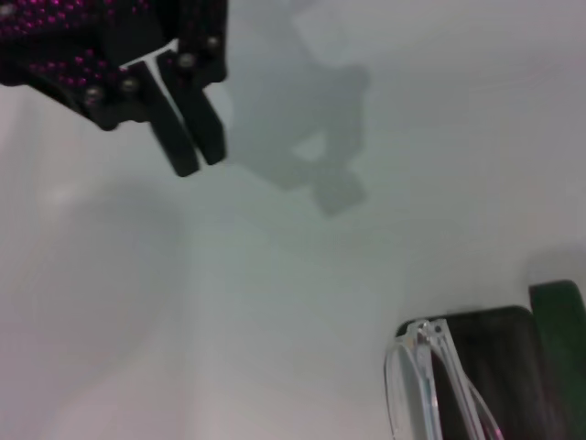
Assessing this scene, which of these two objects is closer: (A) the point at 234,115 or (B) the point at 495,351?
(B) the point at 495,351

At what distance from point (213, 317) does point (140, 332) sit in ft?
0.129

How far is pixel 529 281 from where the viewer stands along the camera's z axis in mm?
280

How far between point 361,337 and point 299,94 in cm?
14.2

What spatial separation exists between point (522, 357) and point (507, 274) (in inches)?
1.66

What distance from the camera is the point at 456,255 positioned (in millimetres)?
287

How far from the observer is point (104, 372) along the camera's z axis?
290 millimetres

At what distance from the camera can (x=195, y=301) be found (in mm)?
296

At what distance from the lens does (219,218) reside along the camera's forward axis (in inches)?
12.10

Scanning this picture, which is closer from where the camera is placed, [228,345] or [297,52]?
[228,345]

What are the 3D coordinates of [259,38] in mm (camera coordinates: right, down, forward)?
(-24, -111, 334)

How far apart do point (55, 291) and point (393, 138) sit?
0.203 m

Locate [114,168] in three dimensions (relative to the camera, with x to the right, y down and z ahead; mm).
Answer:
(-106, -31, 322)

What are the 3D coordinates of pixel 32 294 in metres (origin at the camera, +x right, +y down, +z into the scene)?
(-0.145, 0.039, 0.304)

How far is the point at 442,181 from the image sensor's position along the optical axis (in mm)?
298

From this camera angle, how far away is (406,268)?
0.947ft

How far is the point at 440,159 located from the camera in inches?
11.87

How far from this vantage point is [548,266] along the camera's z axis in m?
0.281

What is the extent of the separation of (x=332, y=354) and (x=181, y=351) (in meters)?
0.078

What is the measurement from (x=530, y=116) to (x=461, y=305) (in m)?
0.109

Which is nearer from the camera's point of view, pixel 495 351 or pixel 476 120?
pixel 495 351
